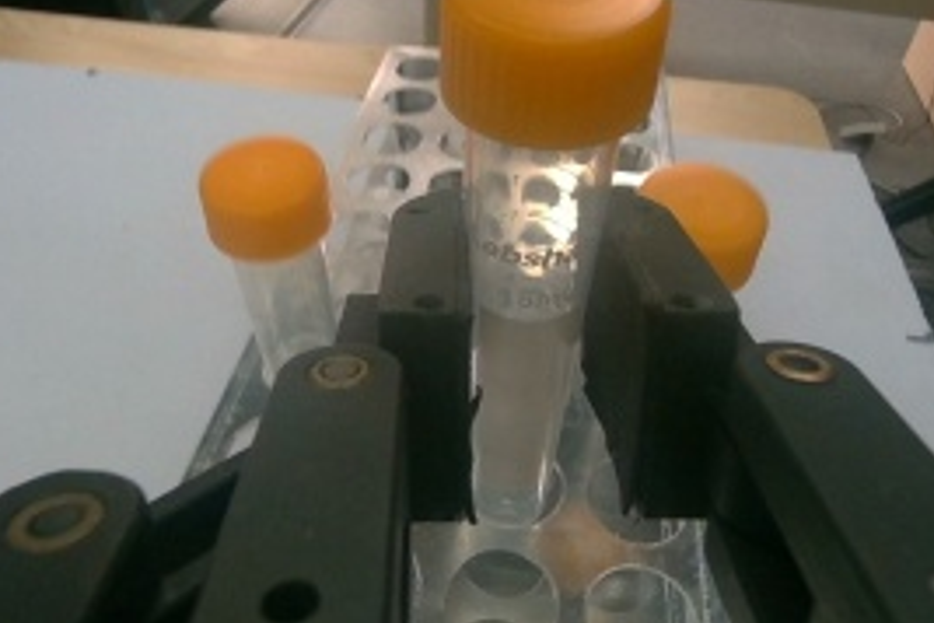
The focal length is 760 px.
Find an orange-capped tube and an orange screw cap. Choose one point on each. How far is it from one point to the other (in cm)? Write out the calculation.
Orange-capped tube: pixel (264, 183), depth: about 12.3 cm
Orange screw cap: pixel (715, 204), depth: about 11.9 cm
Difference across the image: about 7.2 cm
Depth difference = 12.3 - 11.9 = 0.4 cm
Total distance = sqrt(difference across the image^2 + depth difference^2) = sqrt(7.2^2 + 0.4^2) = 7.2 cm
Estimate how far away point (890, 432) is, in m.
0.06
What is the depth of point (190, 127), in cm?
37.0
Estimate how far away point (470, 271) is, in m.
0.08
